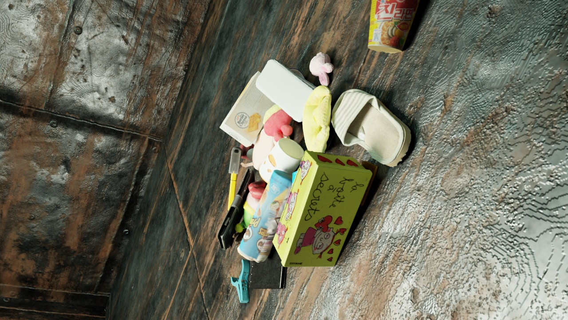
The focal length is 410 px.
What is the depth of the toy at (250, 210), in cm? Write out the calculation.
Edges: (259, 181), (237, 232)
True size ≈ 15.2 cm
Size in the image = √((259 - 237)² + (232 - 181)²) = 56 px
Distance = focal length · true size / size in the image = 410 · 15.2 / 56 = 111.3 cm
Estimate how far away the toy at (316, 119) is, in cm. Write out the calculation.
Edges: (319, 86), (314, 151)
True size ≈ 15.4 cm
Size in the image = √((319 - 314)² + (151 - 86)²) = 65 px
Distance = focal length · true size / size in the image = 410 · 15.4 / 65 = 97.1 cm
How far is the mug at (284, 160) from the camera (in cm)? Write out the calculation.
Edges: (295, 142), (267, 183)
True size ≈ 13.0 cm
Size in the image = √((295 - 267)² + (183 - 142)²) = 50 px
Distance = focal length · true size / size in the image = 410 · 13.0 / 50 = 106.6 cm
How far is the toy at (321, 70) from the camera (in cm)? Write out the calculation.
Edges: (321, 52), (321, 85)
True size ≈ 8.4 cm
Size in the image = 85 - 52 = 33 px
Distance = focal length · true size / size in the image = 410 · 8.4 / 33 = 104.4 cm
